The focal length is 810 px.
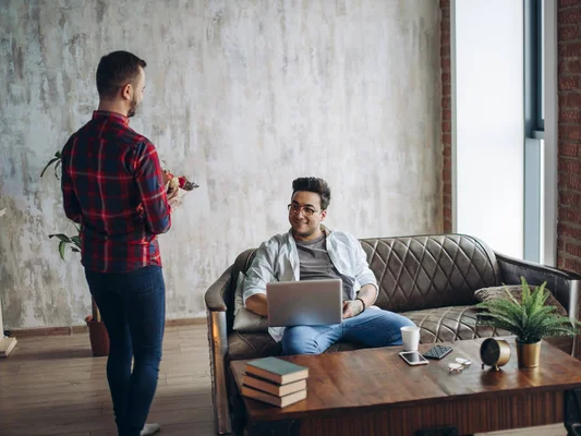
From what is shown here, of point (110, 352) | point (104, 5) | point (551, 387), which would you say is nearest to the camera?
point (551, 387)

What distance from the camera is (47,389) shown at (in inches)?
174

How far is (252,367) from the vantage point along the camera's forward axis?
277cm

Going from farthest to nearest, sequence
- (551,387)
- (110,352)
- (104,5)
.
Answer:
(104,5)
(110,352)
(551,387)

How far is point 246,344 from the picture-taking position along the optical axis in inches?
143

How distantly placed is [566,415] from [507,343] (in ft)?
1.08

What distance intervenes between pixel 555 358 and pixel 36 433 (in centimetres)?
235

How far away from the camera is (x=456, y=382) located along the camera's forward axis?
285 cm

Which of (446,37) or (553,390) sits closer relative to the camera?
(553,390)

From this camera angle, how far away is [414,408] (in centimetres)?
271

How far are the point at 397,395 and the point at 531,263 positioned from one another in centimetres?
167

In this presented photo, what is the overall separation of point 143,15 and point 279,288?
272 centimetres

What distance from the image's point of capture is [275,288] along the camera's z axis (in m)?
3.39

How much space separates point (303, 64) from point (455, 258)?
78.4 inches

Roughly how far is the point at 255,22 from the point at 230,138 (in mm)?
807

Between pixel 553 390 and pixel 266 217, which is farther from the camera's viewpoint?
pixel 266 217

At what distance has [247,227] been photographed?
568cm

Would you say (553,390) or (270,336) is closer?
(553,390)

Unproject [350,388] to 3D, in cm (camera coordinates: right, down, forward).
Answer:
(21, 60, 283)

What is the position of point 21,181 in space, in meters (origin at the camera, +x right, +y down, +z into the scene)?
(-1.77, -0.24, 5.36)

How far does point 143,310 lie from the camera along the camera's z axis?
3.14 metres

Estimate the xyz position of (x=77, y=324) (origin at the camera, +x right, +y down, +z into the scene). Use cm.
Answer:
(-145, 72, 555)

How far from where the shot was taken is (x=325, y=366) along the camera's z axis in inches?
121
